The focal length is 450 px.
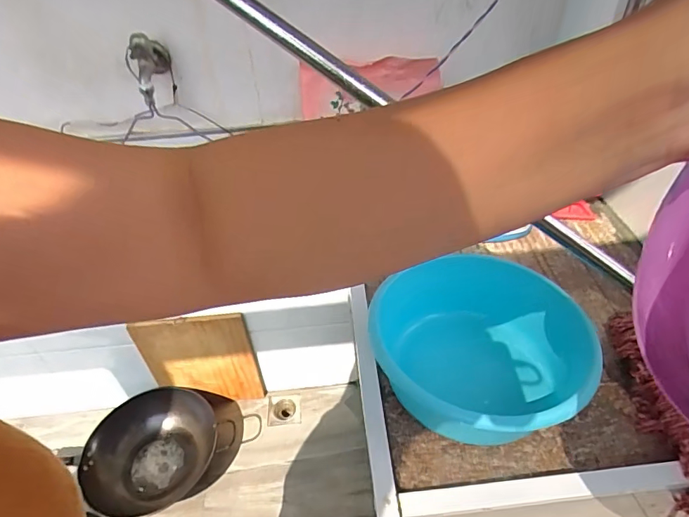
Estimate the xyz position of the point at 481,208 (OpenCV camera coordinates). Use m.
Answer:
(0.056, -0.021, 0.185)

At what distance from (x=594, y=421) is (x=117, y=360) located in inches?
49.17

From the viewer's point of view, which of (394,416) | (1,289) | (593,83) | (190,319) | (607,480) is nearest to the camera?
(593,83)

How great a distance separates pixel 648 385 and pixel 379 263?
593 mm

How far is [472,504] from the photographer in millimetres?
512

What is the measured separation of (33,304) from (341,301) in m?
1.013

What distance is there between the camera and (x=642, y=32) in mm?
143

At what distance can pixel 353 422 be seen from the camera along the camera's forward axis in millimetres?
1347

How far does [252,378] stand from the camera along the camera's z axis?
1.387 metres

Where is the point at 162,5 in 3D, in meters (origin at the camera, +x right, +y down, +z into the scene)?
(-0.306, -0.427, 0.758)

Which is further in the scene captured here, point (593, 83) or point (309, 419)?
point (309, 419)

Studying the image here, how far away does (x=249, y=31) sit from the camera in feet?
2.328

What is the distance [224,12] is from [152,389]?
108.9 centimetres

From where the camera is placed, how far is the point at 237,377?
136.7 centimetres

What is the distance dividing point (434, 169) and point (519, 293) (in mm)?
552

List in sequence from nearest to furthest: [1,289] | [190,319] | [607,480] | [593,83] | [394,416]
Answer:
[593,83]
[1,289]
[607,480]
[394,416]
[190,319]

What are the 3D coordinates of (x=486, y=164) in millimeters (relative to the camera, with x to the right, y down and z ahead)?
(56, -37, 176)

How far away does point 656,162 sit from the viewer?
0.166m

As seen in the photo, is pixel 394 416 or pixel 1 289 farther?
pixel 394 416

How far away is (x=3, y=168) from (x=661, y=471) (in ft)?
2.212

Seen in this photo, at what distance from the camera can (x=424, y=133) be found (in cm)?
18.4

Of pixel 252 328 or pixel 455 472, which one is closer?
pixel 455 472

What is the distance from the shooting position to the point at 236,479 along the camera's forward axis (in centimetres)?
125.7
